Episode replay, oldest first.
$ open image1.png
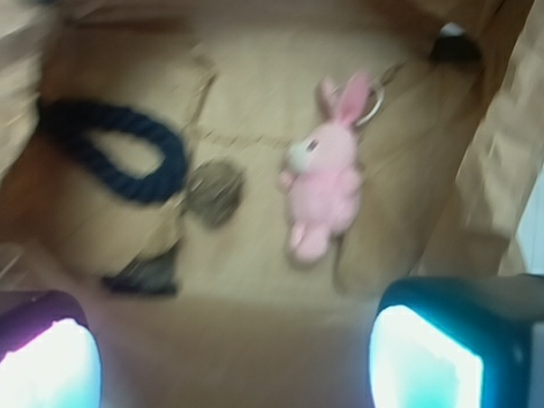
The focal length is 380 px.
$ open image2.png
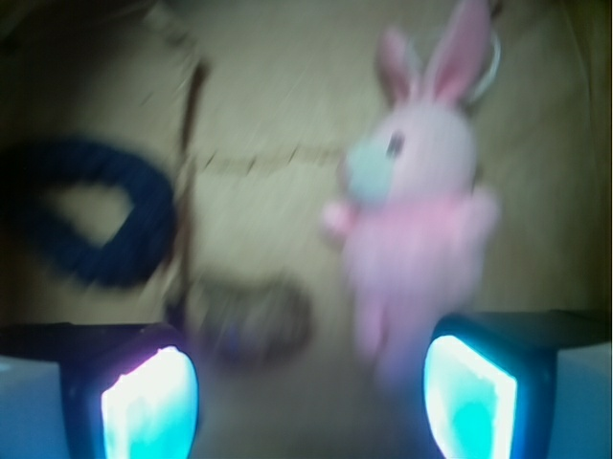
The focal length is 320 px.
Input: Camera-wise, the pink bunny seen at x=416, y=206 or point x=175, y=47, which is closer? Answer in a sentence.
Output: The pink bunny seen at x=416, y=206 sits closer.
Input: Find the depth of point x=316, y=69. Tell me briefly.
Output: Roughly 11.7cm from the viewpoint.
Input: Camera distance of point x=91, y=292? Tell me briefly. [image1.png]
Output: Approximately 21.6cm.
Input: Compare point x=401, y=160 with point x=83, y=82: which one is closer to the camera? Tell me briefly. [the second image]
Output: point x=401, y=160
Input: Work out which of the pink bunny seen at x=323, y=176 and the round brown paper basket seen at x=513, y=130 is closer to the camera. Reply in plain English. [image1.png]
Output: The round brown paper basket, by the look of it.
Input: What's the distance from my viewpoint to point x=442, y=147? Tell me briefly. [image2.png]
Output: Depth: 8.4cm.
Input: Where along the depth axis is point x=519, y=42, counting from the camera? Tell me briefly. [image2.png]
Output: Maybe 10.7cm.
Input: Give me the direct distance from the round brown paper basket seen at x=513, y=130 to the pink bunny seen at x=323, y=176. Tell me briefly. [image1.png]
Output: ~9.4cm
